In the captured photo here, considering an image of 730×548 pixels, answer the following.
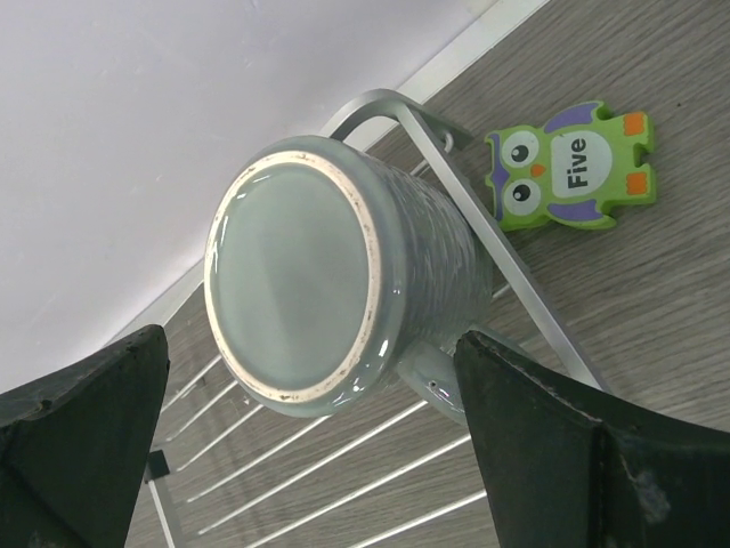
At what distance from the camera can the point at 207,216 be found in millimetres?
367

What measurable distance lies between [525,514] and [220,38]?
0.742 ft

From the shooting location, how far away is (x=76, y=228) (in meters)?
0.317

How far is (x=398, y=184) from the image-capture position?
0.554 feet

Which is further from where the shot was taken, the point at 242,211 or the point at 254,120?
the point at 254,120

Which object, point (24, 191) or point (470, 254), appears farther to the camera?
point (24, 191)

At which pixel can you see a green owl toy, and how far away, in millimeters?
(573, 166), 229 millimeters

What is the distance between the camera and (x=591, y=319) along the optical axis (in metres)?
0.240

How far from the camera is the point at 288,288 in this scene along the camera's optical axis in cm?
17.7

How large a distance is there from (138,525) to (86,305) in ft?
0.754

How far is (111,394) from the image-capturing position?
103mm

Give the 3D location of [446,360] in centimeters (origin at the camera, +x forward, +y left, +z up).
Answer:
(16.4, -2.6, -2.8)

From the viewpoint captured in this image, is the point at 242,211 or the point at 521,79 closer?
the point at 242,211

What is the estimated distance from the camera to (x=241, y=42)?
23.4cm

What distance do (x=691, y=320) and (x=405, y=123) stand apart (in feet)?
0.478

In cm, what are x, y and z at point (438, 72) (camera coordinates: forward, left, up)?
(28.9, -4.2, 11.6)

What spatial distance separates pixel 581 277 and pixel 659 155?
0.062 m

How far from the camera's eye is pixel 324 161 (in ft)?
0.542
